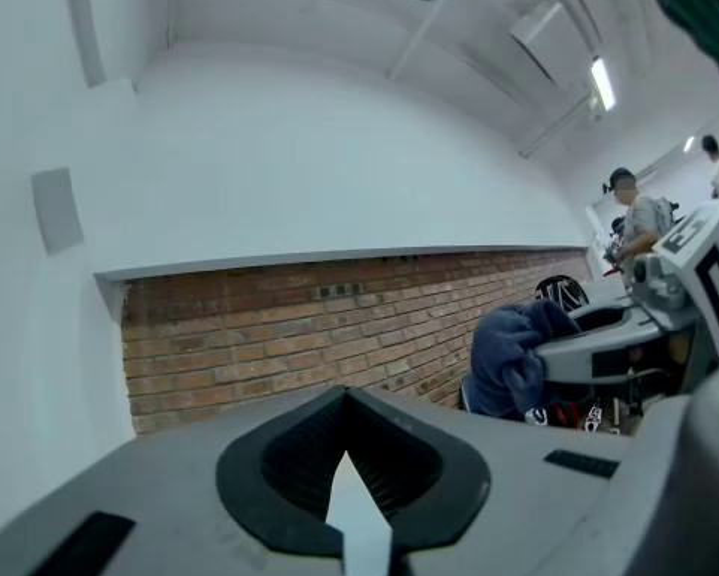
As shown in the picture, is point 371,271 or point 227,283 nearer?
point 227,283

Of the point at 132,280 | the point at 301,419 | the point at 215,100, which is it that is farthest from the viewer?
the point at 215,100

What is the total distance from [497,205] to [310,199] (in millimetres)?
1317

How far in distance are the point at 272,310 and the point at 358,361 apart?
1.202 feet

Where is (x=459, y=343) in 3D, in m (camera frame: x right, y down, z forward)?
(0.496, 0.273, 1.067)

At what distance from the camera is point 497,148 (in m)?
1.912

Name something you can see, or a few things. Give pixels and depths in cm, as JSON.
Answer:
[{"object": "white ledge", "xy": [304, 259], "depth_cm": 76.6}, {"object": "brick wall", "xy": [290, 334], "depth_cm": 75.9}]

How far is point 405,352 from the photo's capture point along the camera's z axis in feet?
3.045

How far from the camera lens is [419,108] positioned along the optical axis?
1481 mm

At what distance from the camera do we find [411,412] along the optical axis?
83 millimetres

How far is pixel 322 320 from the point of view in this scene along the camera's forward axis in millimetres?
823

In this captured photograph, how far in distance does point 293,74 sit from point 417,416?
1731 mm

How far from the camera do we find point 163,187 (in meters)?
0.557

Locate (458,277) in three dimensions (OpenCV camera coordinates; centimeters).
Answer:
(54.5, -5.6, 120.7)

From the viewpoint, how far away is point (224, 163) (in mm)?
678

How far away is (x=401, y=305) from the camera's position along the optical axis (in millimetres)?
992

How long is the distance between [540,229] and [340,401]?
2.309 metres

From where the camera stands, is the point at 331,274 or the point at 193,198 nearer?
the point at 193,198
